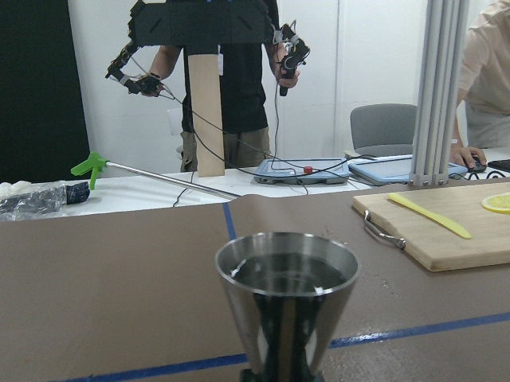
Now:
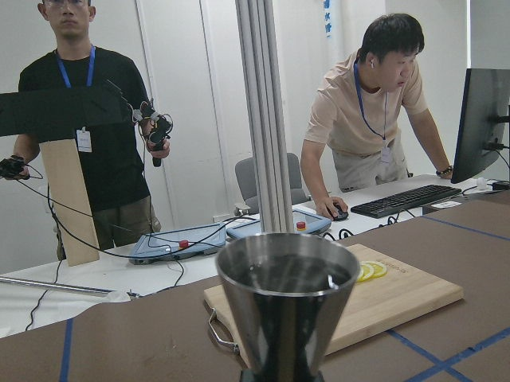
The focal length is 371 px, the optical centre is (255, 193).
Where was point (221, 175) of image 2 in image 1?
[331, 122]
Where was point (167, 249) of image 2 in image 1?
[291, 172]
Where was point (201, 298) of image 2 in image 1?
[348, 204]
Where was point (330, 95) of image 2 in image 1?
[485, 34]
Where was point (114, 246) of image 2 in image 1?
[234, 167]
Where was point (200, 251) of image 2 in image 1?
[323, 178]
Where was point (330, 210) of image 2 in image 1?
[466, 160]
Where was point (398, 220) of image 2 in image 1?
out of view
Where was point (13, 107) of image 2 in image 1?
[170, 18]
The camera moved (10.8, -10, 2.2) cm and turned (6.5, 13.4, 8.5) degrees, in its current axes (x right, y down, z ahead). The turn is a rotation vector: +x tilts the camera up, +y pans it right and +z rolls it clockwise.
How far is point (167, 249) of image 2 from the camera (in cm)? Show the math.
In image 1: (291, 172)
Lens distortion: small
Corrected for the turn = (291, 172) rotated by (-6.5, -13.4, -8.5) degrees = (204, 216)
Parallax in x = 204 - 167 = 37 px
Pixels from centre = 204 - 255 = -51 px
Depth = (focal length · move right - pixels from centre · move ahead) / parallax = (371 · 10.8 - (-51) · 2.2) / 37 = (4006.8 - (-112.2)) / 37 = 4119 / 37 = 111.3 cm
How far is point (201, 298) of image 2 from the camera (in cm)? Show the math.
In image 1: (348, 204)
Lens distortion: small
Corrected for the turn = (348, 204) rotated by (-6.5, -13.4, -8.5) degrees = (264, 238)
Parallax in x = 264 - 201 = 63 px
Pixels from centre = 264 - 255 = 9 px
Depth = (focal length · move right - pixels from centre · move ahead) / parallax = (371 · 10.8 - 9 · 2.2) / 63 = (4006.8 - 19.8) / 63 = 3987 / 63 = 63.3 cm
